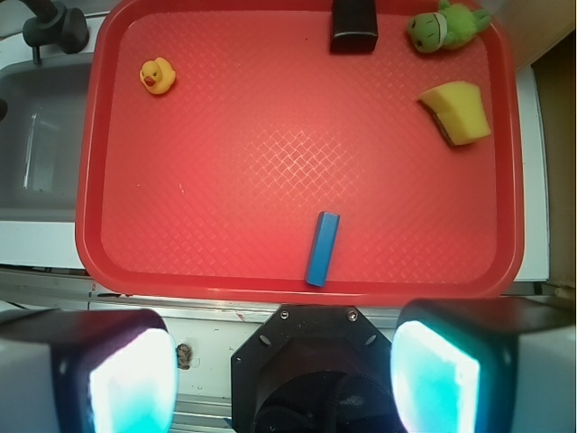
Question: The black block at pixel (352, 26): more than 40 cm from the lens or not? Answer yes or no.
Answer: no

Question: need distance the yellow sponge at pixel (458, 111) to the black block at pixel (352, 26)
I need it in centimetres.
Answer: 12.1 cm

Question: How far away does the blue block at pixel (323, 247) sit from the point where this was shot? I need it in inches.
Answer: 9.9 in

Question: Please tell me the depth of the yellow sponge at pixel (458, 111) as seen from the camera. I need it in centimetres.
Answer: 24.8 cm

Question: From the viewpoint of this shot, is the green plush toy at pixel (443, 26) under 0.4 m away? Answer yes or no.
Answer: yes

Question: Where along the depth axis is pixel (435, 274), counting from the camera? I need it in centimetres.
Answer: 26.9 cm

